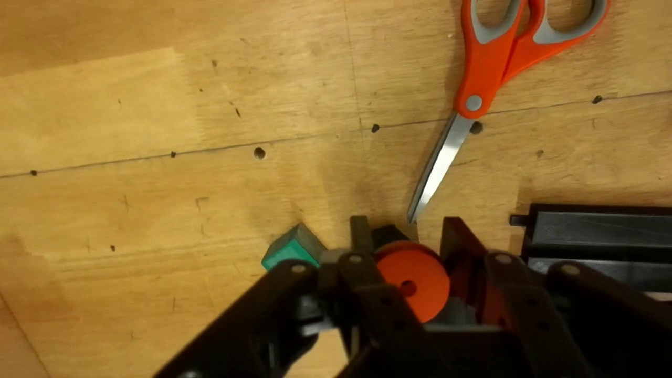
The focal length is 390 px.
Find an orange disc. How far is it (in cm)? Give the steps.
Pixel: (411, 269)
Edges: (390, 244), (443, 306)
Size in the image = sqrt((443 - 390)^2 + (306 - 244)^2) = 82 px
True size ≈ 3.3 cm
Depth = focal length * true size / size in the image = 390 * 3.3 / 82 = 15.7 cm
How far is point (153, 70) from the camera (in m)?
0.28
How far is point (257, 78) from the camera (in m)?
0.27
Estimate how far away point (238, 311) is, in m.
0.10
